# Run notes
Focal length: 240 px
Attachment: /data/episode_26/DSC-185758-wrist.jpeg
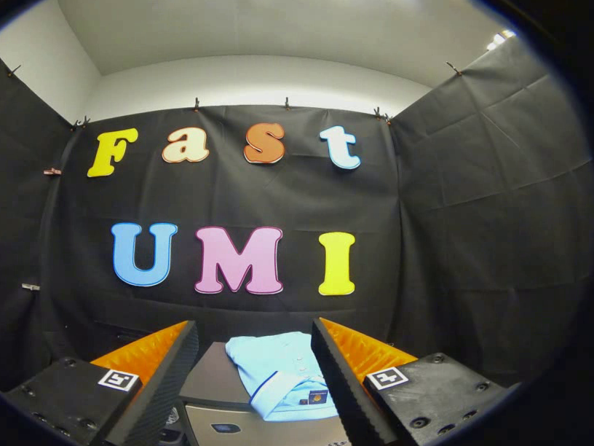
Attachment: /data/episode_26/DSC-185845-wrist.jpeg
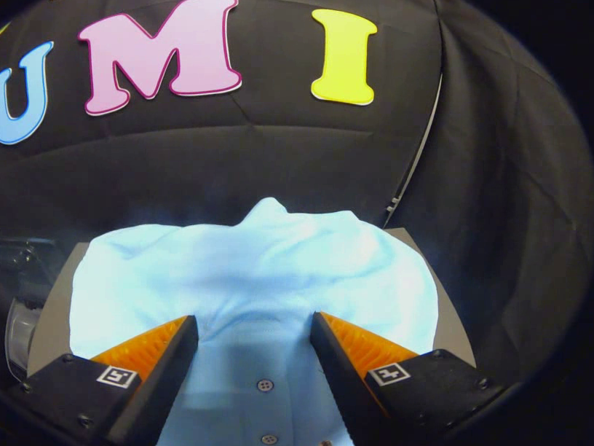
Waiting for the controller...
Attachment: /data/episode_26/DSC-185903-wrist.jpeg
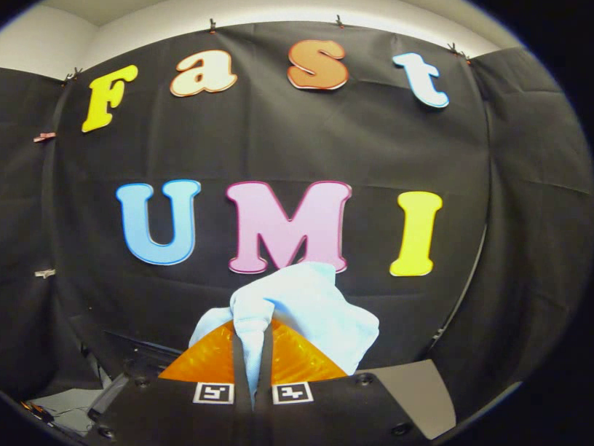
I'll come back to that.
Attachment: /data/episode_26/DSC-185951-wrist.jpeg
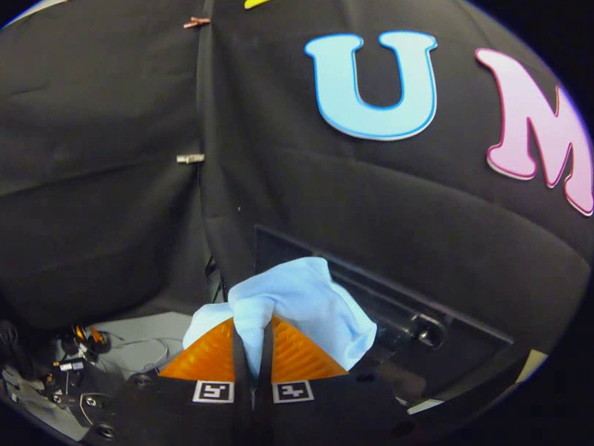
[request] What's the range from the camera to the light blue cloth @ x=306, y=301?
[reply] It's about 5.9 in away.
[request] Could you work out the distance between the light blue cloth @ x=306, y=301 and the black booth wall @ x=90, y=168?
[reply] Roughly 32.2 in.
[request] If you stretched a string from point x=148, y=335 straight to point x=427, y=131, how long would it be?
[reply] Estimated: 53.6 in.
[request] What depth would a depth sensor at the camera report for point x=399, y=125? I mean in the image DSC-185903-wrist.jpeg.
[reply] Depth: 24.7 in.
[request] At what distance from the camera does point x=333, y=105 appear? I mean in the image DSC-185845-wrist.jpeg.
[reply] Roughly 18.2 in from the viewpoint.
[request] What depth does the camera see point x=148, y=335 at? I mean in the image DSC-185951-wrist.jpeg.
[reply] Roughly 34.1 in.
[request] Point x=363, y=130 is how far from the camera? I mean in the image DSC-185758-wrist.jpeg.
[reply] It's about 45.6 in away.
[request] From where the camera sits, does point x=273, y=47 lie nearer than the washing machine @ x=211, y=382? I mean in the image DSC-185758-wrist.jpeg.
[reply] Nope.
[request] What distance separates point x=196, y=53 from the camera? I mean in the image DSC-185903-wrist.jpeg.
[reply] 22.8 in from the camera.
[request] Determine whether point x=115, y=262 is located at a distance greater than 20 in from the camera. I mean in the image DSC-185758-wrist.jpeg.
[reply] Yep.
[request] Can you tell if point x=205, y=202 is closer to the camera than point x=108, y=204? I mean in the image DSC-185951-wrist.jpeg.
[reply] Nope.
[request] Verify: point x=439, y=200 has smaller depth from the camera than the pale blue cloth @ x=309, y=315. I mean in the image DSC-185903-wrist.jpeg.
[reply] Nope.
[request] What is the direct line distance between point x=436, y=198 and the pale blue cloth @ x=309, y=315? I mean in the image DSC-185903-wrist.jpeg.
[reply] Somewhere around 27.2 in.
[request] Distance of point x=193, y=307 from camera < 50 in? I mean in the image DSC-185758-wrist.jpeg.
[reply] Yep.
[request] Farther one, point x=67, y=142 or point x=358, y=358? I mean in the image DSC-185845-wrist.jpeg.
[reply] Point x=67, y=142 is further.
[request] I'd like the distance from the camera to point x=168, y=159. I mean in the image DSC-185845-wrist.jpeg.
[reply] Close to 17.8 in.
